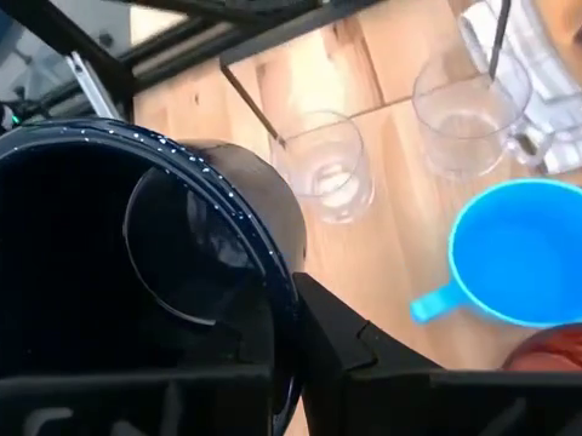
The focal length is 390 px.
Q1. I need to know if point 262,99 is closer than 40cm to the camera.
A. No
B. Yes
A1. A

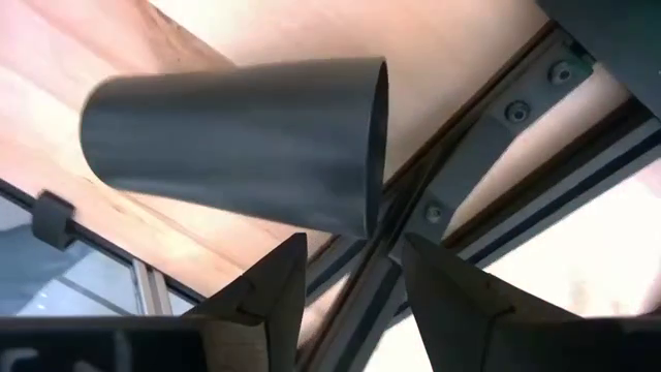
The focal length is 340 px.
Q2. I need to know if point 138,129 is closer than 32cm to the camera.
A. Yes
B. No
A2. A

